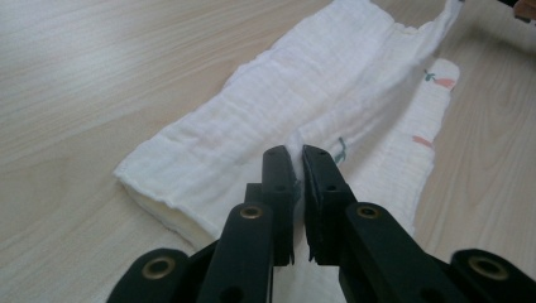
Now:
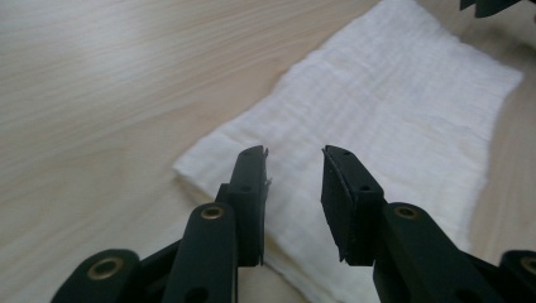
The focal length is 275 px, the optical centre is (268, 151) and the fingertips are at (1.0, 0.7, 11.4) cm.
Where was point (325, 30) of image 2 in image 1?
[279, 31]
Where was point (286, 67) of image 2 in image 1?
[235, 68]
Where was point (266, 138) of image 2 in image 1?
[204, 135]
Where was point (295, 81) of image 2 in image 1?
[239, 80]
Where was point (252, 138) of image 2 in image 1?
[190, 136]
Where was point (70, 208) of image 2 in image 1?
[7, 222]
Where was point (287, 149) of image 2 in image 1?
[227, 145]
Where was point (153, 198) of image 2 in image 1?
[95, 205]
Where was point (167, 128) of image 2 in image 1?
[110, 134]
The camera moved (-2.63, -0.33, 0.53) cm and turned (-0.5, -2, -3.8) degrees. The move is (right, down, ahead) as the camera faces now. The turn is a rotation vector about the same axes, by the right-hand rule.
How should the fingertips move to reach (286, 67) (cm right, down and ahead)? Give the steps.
In image 1: (235, 68)
Lens distortion: small
Without the rotation = (235, 68) rotated by (0.5, 2, 3.8) degrees = (250, 64)
Disparity in x = 250 - 286 = -36 px
Pixels from centre = 250 - 268 = -18 px
Depth = (focal length · move right - pixels from centre · move ahead) / disparity = (275 · (-2.63) - (-18) · 0.53) / (-36) = (-723.25 - (-9.54)) / (-36) = -713.71 / (-36) = 19.8 cm
Right of the camera = (x - centre x) · depth / focal length = (286 - 268) · 19.8 / 275 = 1.3 cm
Down from the camera = (y - centre y) · depth / focal length = (67 - 151) · 19.8 / 275 = -6.0 cm
From the fingertips = (right, down, depth) - fingertips = (1.3, -6.0, 19.8) - (1.0, 0.7, 11.4) = (0.3, -6.7, 8.4) cm
Between the fingers? no
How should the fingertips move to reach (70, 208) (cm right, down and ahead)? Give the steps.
In image 1: (7, 222)
Lens distortion: small
Without the rotation = (7, 222) rotated by (0.5, 2, 3.8) degrees = (21, 201)
Disparity in x = 21 - 70 = -49 px
Pixels from centre = 21 - 268 = -247 px
Depth = (focal length · move right - pixels from centre · move ahead) / disparity = (275 · (-2.63) - (-247) · 0.53) / (-49) = (-723.25 - (-130.91)) / (-49) = -592.34 / (-49) = 12.1 cm
Right of the camera = (x - centre x) · depth / focal length = (70 - 268) · 12.1 / 275 = -8.7 cm
Down from the camera = (y - centre y) · depth / focal length = (208 - 151) · 12.1 / 275 = 2.5 cm
From the fingertips = (right, down, depth) - fingertips = (-8.7, 2.5, 12.1) - (1.0, 0.7, 11.4) = (-9.7, 1.8, 0.7) cm
Between the fingers? no
